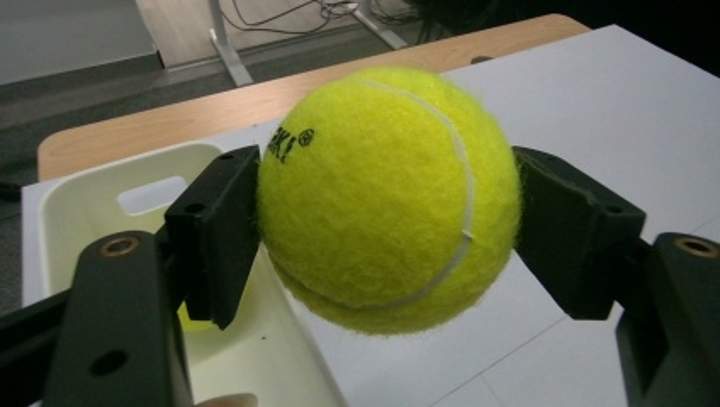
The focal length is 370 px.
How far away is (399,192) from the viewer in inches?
2.43

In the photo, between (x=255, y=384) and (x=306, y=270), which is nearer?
(x=306, y=270)

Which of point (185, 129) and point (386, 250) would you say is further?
point (185, 129)

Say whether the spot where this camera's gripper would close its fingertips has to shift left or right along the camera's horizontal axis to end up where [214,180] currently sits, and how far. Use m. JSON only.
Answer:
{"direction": "left", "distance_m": 0.038}

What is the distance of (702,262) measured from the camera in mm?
66

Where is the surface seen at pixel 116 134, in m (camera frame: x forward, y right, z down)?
(0.393, -0.262, -0.074)

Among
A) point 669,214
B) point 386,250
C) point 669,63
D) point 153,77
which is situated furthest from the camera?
point 153,77

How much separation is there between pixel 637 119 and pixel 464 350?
374 mm

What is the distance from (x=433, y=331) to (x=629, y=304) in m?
0.196

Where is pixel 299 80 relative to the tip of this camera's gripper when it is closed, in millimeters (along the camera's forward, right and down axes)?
(369, -83, -155)

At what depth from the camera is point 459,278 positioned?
0.068 m

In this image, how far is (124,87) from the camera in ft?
4.951

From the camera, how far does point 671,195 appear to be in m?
0.356

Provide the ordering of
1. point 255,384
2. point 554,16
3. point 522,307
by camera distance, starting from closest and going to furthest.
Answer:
point 255,384 < point 522,307 < point 554,16

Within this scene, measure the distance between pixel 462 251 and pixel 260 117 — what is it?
0.396 meters

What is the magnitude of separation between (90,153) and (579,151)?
1.672ft

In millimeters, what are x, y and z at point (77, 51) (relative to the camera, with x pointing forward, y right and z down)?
(1496, -1157, -624)

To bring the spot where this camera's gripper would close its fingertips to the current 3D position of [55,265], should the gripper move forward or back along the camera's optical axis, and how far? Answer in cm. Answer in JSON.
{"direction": "forward", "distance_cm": 6.6}

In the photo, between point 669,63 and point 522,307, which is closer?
point 522,307

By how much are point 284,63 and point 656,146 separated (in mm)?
1580

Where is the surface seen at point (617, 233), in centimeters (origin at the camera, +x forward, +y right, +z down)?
(7.3, 5.1, 0.6)

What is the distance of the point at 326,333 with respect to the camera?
251 millimetres

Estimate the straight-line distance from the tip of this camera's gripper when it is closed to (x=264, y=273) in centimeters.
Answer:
18.1

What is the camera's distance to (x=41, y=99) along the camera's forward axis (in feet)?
4.668

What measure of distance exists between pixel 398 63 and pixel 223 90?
4.035 feet

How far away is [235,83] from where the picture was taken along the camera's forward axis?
60.42 inches

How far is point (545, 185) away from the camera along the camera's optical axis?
8.8 centimetres
